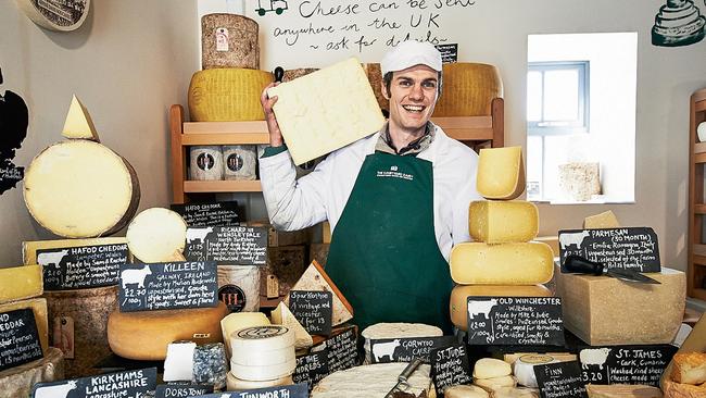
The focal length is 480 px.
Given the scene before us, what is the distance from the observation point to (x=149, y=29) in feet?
8.58

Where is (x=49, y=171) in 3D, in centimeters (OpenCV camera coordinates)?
(-92, -8, 146)

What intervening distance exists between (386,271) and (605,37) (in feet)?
8.09

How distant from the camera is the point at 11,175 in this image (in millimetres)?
1512

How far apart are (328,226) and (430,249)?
73 cm

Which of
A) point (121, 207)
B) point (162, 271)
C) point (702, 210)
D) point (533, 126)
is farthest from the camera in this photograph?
point (533, 126)

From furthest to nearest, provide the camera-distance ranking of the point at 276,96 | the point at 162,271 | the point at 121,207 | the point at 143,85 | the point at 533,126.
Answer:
the point at 533,126 > the point at 143,85 > the point at 276,96 > the point at 121,207 > the point at 162,271

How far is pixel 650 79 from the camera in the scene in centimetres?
325

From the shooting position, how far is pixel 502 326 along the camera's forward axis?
4.62ft

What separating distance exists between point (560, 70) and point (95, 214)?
3353mm

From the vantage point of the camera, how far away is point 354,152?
2.27 meters

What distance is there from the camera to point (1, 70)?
59.3 inches

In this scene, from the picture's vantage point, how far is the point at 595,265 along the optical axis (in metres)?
1.49

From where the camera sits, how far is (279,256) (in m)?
2.83

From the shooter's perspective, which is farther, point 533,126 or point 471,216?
point 533,126

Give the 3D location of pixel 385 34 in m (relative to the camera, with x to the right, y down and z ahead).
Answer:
(0.22, -1.12, 3.28)

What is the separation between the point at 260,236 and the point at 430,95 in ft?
3.33

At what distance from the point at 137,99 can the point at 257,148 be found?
691 millimetres

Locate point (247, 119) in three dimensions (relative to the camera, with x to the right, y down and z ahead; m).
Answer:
(-0.60, -0.45, 2.71)

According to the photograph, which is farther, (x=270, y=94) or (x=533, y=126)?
(x=533, y=126)

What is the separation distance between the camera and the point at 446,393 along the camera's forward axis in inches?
47.4

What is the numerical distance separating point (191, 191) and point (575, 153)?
2718 mm

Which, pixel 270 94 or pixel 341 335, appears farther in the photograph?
pixel 270 94
